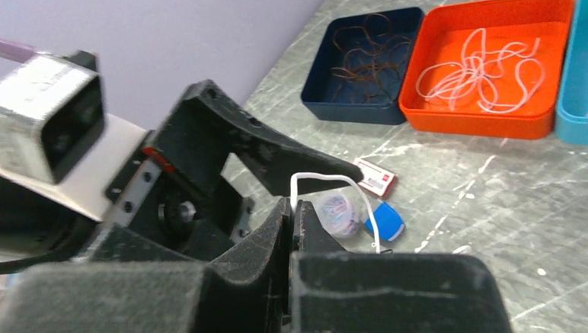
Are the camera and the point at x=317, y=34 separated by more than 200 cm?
No
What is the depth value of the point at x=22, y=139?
12.9 cm
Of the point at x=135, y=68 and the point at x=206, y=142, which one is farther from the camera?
The point at x=135, y=68
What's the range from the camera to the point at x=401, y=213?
45.7 cm
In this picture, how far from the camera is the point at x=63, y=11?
52.0 cm
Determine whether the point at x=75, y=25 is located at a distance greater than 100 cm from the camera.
No
